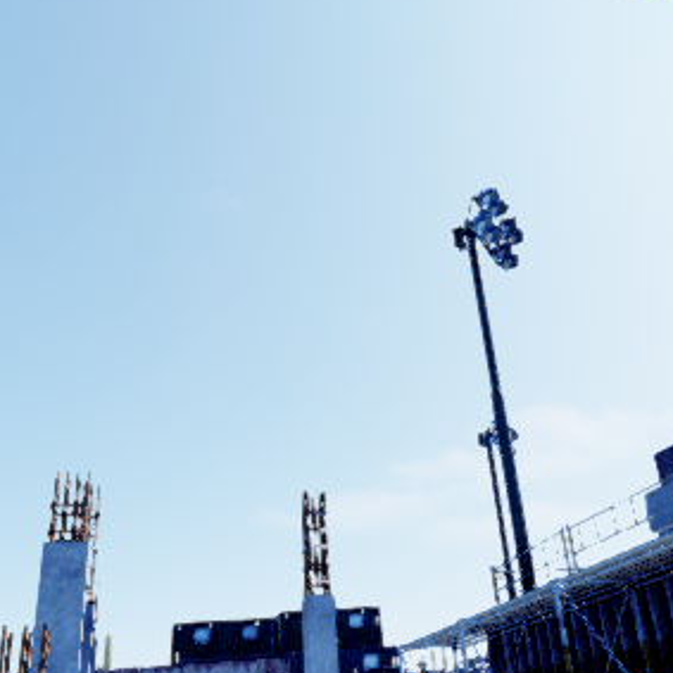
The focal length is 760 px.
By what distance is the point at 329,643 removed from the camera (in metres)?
16.4

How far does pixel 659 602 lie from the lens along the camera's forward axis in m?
12.0

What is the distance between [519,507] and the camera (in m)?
18.4

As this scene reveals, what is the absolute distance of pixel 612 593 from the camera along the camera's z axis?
42.4ft

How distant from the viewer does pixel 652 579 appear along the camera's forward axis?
11920 mm

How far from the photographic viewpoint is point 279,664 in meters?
41.3

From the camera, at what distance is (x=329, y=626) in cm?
1652

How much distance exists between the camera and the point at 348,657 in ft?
139

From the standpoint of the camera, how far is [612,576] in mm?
12131
